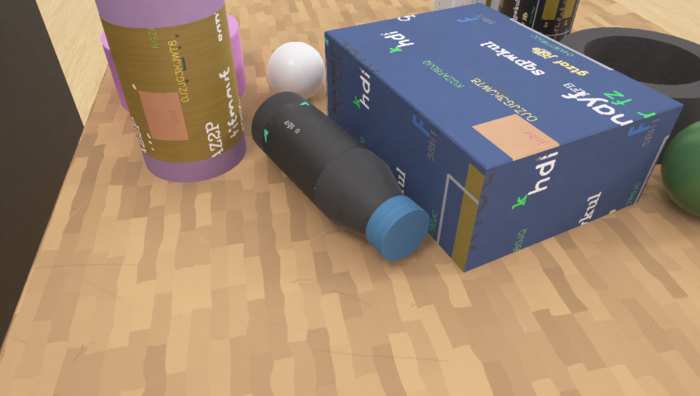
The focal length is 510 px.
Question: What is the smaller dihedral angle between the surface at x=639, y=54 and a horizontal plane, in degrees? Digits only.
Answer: 90

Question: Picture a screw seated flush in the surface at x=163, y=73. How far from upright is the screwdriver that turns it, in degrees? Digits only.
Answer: 90

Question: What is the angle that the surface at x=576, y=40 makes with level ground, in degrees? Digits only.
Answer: 0

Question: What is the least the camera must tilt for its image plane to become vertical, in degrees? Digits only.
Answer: 40

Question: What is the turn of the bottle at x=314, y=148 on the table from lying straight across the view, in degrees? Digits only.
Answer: 56

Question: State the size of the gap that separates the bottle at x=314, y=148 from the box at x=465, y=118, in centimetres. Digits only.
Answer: 0.9

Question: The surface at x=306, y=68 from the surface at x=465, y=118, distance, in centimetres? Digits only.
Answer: 15.6

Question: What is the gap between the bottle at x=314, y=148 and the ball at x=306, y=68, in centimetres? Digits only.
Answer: 4.1

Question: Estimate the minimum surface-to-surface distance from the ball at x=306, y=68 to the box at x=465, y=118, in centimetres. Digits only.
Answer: 1.9

